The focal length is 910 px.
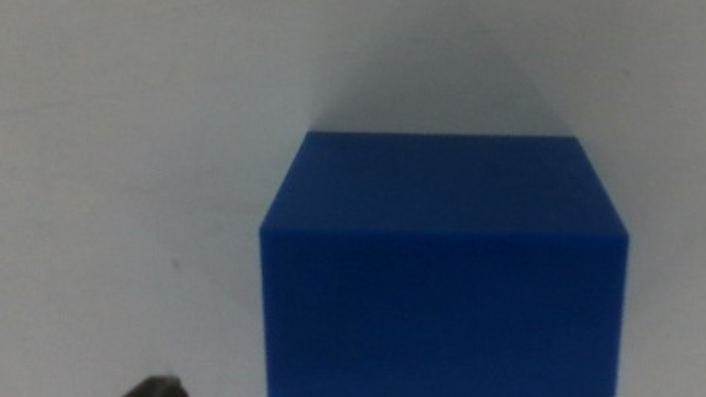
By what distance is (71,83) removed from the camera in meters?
0.174

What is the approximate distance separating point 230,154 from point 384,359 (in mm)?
56

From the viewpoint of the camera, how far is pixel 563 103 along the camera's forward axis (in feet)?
0.542

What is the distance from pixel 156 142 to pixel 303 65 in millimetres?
32

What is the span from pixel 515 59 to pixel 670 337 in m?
0.065

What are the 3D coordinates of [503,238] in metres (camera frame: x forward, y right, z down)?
(0.129, 0.021, 0.006)

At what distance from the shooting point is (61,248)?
18.4cm

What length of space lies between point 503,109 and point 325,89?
0.108 feet

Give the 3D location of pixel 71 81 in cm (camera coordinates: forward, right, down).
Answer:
(17.3, -5.2, -2.2)

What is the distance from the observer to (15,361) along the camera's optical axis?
19.2cm

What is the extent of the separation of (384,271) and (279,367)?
0.079 ft

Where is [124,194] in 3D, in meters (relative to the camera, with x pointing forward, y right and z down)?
(0.180, -0.044, -0.001)

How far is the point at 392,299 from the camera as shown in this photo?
0.135 metres

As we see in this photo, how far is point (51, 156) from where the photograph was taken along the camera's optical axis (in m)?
0.179

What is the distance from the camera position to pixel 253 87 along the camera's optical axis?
17.0cm

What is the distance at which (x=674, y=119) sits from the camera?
16.4 cm

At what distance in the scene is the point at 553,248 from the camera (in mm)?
129

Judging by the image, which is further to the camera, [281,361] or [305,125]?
[305,125]

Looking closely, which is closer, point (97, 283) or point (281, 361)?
point (281, 361)

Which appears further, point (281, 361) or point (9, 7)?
point (9, 7)
